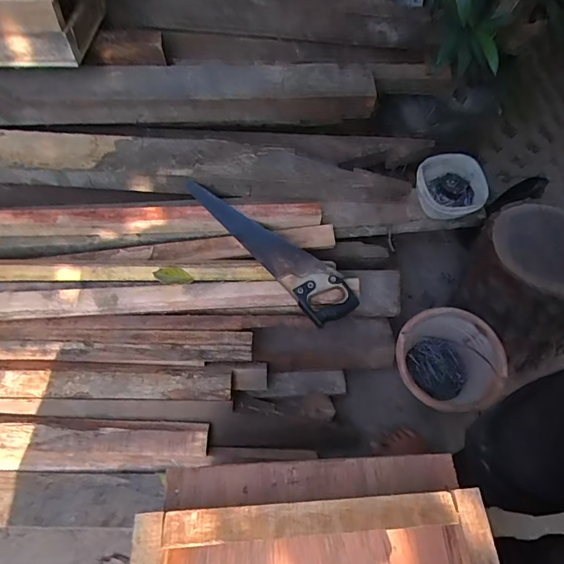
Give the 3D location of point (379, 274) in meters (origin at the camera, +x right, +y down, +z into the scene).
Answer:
(0.254, -0.019, 1.115)

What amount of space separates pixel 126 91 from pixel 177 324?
581 millimetres

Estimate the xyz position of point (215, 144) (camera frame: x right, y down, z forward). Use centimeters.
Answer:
(-16.5, -34.2, 107.3)

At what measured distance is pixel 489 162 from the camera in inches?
62.67

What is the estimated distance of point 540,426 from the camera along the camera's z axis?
592mm

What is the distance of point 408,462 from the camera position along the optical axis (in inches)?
23.84

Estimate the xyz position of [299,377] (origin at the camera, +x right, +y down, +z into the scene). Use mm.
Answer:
(45, 242, 1089)

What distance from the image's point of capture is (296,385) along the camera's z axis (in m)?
1.089

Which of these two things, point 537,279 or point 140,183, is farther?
point 140,183

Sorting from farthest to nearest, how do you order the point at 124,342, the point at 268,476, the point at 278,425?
the point at 278,425
the point at 124,342
the point at 268,476

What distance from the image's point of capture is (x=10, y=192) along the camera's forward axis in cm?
114.4

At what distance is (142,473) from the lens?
95.8 centimetres

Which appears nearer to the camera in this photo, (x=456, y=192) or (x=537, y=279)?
(x=537, y=279)

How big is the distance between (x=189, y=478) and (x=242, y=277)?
51.4 centimetres

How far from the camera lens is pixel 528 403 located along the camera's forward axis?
643 mm

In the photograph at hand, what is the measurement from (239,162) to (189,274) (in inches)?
12.15

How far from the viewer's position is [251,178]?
1075 mm

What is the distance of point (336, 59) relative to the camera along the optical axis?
120.1 cm

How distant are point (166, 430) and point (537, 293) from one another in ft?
2.838

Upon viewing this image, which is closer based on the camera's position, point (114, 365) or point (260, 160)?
point (114, 365)

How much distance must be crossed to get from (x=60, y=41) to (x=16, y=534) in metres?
1.067

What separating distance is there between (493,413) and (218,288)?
599mm

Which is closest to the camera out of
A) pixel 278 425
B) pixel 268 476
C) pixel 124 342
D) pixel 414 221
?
pixel 268 476
